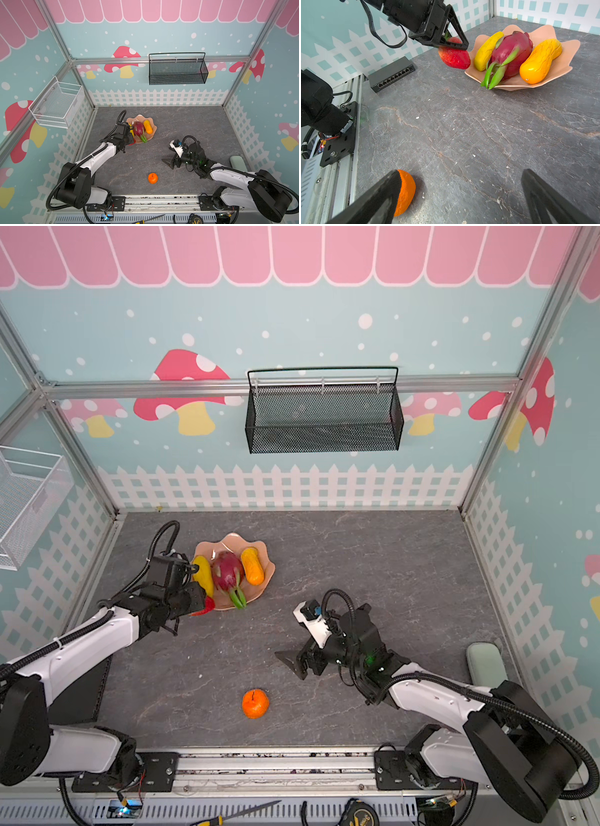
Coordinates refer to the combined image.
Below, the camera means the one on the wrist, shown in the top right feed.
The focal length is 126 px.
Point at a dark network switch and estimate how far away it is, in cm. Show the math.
Position in the image: (391, 77)
Endpoints: (370, 85), (411, 61)
Apparent span = √((411 − 370)² + (85 − 61)²) = 48 px
Real span ≈ 16.3 cm
Distance from the camera = focal length × real span / apparent span = 126 × 16.3 / 48 = 42.8 cm
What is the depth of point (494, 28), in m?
0.56
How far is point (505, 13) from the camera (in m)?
0.65
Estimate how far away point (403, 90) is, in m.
0.41
